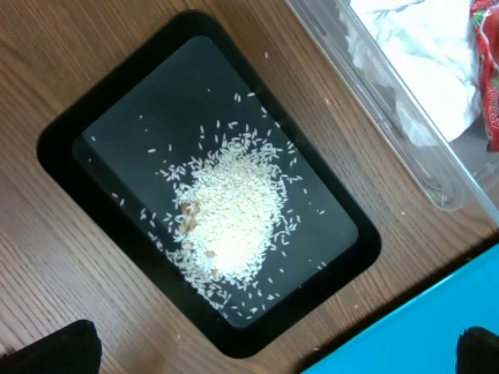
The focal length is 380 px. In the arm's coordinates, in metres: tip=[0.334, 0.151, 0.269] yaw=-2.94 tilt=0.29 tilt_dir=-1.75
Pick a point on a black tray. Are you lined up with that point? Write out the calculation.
Black tray: pixel (165, 96)
Spot straight below the gripper: (250, 190)
Error right in the picture ≈ -0.076 m
Error up in the picture ≈ 0.087 m
Picture right, in the arm's axes = (cos(yaw), sin(yaw)) = (cos(-2.94), sin(-2.94)) = (-0.980, -0.200)
Picture up, in the arm's axes = (-sin(yaw), cos(yaw)) = (0.200, -0.980)
Move = error right × picture right + error up × picture up = -0.076 × (-0.980, -0.200) + 0.087 × (0.200, -0.980) = (0.092, -0.070) m
Target = tip + move = (0.334, 0.151) + (0.092, -0.070) = (0.426, 0.081) m
Length of the move = √(0.092² + (-0.070)²) = 0.116 m
Lined up (within 0.02 m)? 0.116 ≥ 0.02, so no
